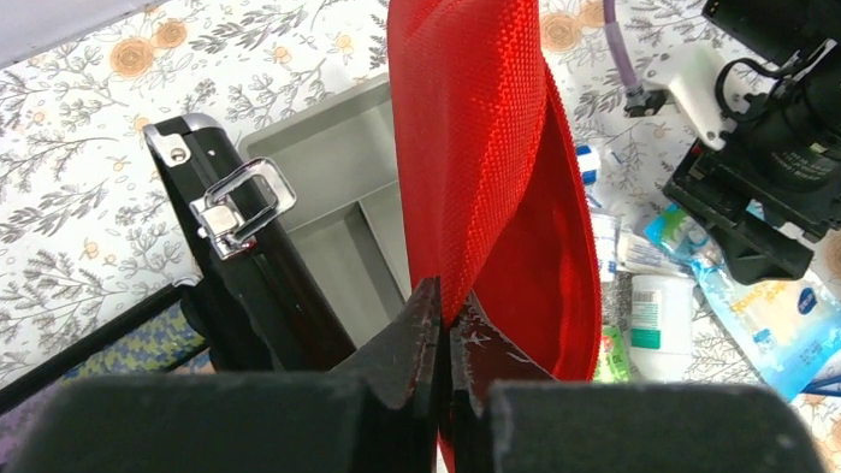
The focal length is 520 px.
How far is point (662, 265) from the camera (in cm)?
42.2
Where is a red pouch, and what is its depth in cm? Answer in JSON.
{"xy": [497, 226], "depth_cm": 11.1}
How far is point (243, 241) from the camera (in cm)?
20.6
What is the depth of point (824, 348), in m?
0.415
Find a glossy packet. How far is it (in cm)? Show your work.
Pixel: (788, 323)
Edges: (671, 204), (825, 363)
Size in pixels = √((825 - 671)² + (363 - 204)²) = 221 px
Actual size ≈ 17.6 cm
Distance = focal length × actual size / size in pixels = 520 × 17.6 / 221 = 41.4 cm
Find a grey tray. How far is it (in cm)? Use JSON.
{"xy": [327, 145], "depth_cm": 45.1}
